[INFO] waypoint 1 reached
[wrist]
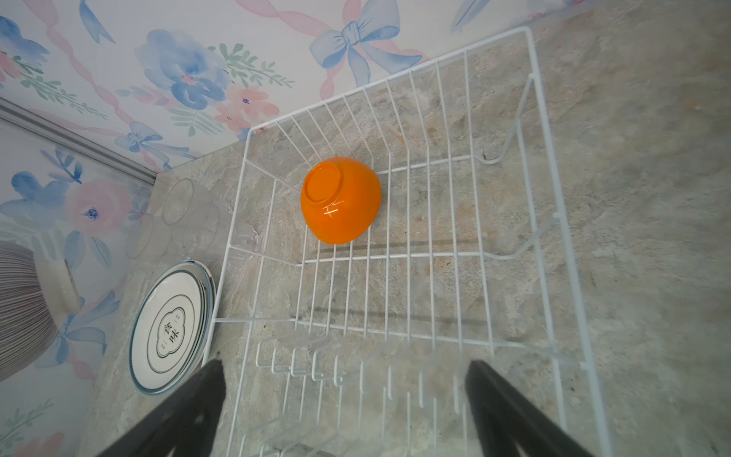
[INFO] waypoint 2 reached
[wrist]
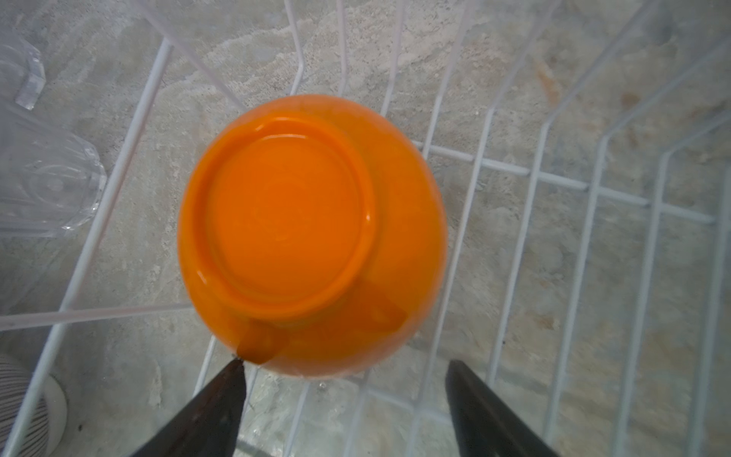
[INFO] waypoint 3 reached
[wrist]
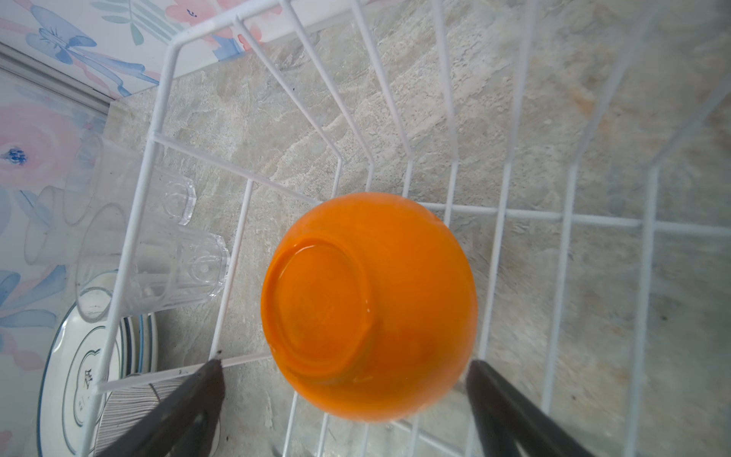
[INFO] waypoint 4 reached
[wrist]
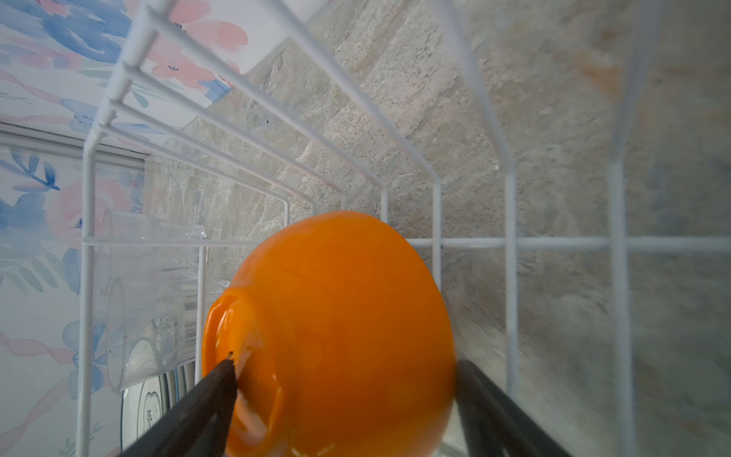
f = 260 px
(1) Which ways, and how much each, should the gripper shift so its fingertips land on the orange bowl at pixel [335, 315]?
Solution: left 0.2 cm, up 3.2 cm, back 0.5 cm
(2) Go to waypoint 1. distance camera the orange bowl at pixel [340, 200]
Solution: 30.7 cm
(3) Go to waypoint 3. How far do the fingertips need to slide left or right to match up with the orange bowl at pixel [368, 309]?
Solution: right 0.9 cm
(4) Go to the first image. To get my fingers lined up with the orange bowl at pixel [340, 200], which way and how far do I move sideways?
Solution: left 0.4 cm
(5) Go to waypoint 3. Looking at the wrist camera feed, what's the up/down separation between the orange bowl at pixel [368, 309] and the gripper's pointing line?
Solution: up 2.0 cm
